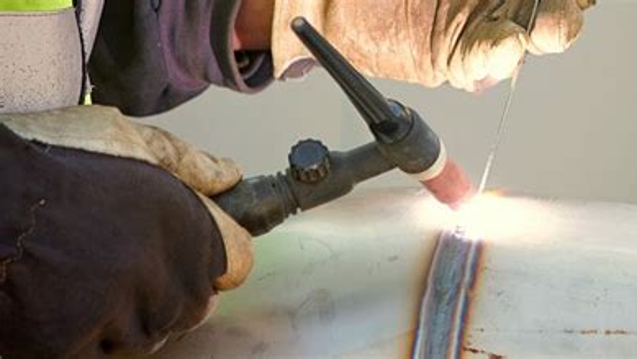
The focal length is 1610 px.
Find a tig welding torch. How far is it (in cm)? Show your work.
Location: (347, 166)
Edges: (213, 199), (426, 127)
Size in pixels = sqrt((426 - 213)^2 + (199 - 127)^2) = 225 px
Physical size: about 14.0 cm
Depth = focal length * physical size / size in pixels = 1610 * 14.0 / 225 = 100.2 cm
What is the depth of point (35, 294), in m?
0.857
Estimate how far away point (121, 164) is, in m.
0.901
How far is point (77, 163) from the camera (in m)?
0.883
